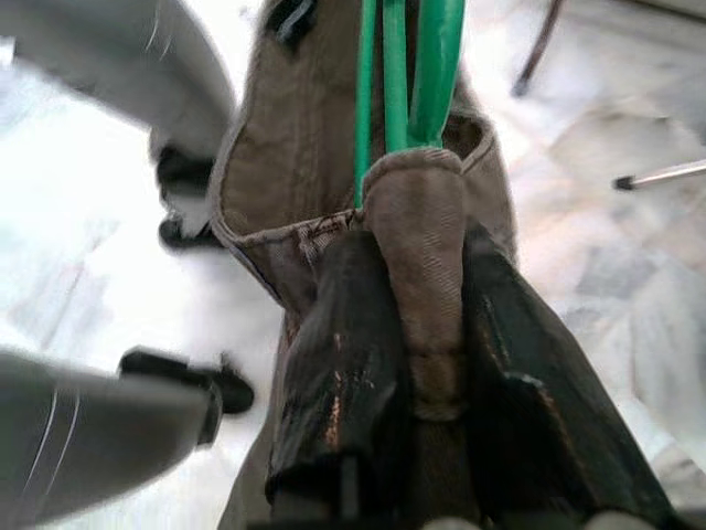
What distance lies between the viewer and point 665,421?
2.684 ft

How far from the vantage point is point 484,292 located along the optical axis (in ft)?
0.206

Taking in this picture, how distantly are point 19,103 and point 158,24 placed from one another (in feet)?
2.540

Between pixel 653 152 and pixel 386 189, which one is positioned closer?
pixel 386 189

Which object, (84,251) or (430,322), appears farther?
(84,251)

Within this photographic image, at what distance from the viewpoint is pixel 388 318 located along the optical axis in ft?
0.199

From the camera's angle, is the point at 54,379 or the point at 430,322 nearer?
the point at 430,322

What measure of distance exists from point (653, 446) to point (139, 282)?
0.943 meters

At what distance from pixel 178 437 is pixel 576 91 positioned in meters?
1.009

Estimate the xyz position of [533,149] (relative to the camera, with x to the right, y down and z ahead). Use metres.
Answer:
(0.362, -0.226, 0.910)

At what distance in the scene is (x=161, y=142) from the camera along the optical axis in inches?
15.52

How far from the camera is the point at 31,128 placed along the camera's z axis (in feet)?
2.670

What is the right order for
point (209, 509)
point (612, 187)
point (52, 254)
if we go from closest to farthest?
point (209, 509)
point (52, 254)
point (612, 187)

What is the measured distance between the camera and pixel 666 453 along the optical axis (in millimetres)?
802

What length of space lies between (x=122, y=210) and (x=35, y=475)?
0.646 metres

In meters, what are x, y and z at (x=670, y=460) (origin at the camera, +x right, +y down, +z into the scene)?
(0.561, 0.359, 0.800)

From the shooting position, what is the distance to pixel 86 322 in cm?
71.9

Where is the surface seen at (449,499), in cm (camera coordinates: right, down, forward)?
(1.3, 3.2, 6.0)

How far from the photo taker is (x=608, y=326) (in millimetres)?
846

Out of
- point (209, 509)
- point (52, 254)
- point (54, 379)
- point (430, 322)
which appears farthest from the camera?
point (52, 254)

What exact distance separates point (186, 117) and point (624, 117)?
97.2 centimetres

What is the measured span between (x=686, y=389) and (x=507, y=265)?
3.303ft

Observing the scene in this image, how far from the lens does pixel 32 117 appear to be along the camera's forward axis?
0.819 m
